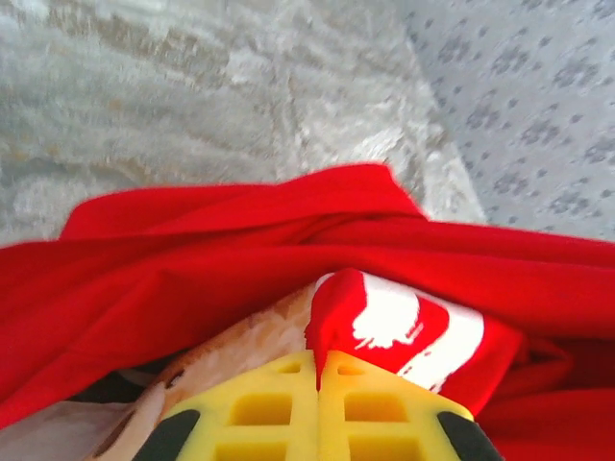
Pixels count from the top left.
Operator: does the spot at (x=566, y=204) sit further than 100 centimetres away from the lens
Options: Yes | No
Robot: No
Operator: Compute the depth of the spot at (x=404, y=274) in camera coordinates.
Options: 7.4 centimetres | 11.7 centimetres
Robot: 11.7 centimetres
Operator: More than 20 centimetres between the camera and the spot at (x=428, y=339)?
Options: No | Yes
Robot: No
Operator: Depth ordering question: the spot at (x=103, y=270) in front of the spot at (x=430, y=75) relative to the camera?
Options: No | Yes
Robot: Yes
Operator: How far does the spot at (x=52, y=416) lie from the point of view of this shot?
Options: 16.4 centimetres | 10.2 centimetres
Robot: 16.4 centimetres
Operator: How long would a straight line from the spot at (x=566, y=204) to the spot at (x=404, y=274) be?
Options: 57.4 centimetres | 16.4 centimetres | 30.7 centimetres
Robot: 57.4 centimetres
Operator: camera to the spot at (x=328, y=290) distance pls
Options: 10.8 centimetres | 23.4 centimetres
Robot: 10.8 centimetres
